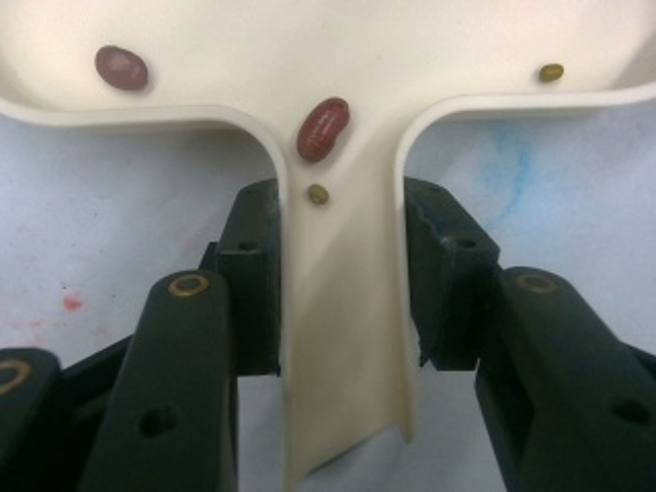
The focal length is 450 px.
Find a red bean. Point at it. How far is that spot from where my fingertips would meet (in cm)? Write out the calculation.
Where the fingertips would meet: at (335, 227), depth: about 10.8 cm
Red bean: at (322, 130), depth: about 9.6 cm
Ahead = object depth - fingertip depth = 9.6 - 10.8 = -1.2 cm
Right of the fingertips: about -0.3 cm
Down from the fingertips: about -2.0 cm
Straight-line distance = sqrt(ahead^2 + right^2 + down^2) = sqrt((-1.2)^2 + (-0.3)^2 + (-2.0)^2) = 2.4 cm
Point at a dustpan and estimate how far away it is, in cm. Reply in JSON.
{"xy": [333, 329], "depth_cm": 10.0}
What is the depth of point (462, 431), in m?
0.109
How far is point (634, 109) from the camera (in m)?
0.106
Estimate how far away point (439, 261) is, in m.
0.072
